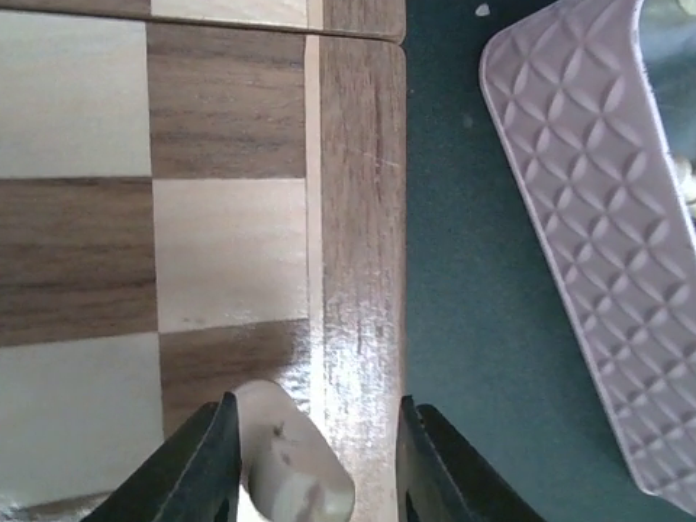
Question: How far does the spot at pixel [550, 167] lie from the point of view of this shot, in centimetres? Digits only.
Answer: 15.9

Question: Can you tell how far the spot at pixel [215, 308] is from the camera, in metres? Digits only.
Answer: 0.111

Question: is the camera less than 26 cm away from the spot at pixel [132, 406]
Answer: Yes.

